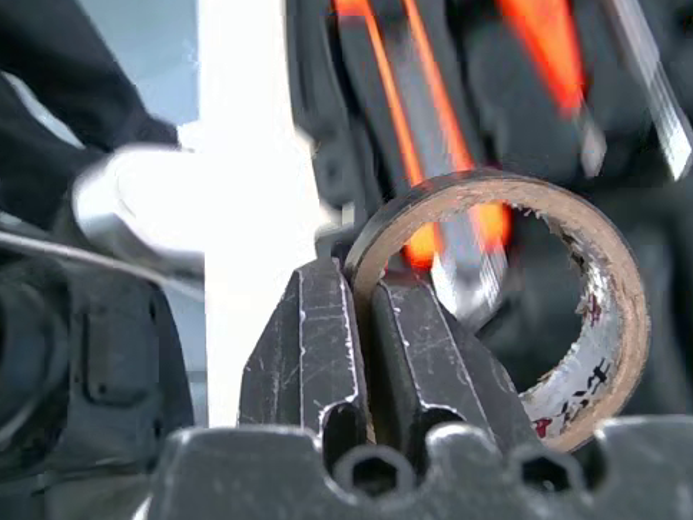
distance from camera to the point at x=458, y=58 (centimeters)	18.4
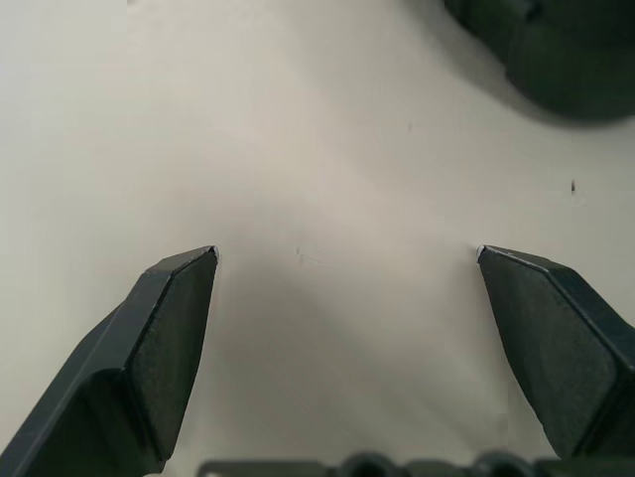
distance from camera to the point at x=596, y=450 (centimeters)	6.3
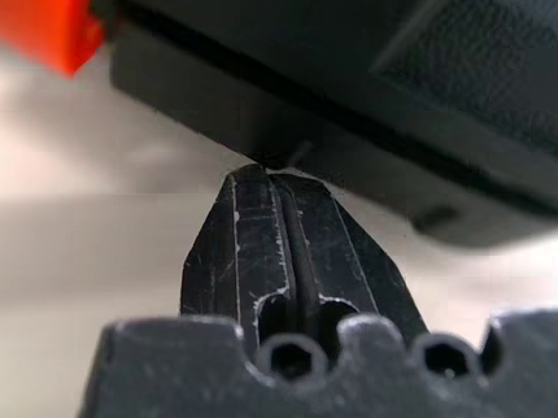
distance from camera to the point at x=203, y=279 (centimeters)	6.7
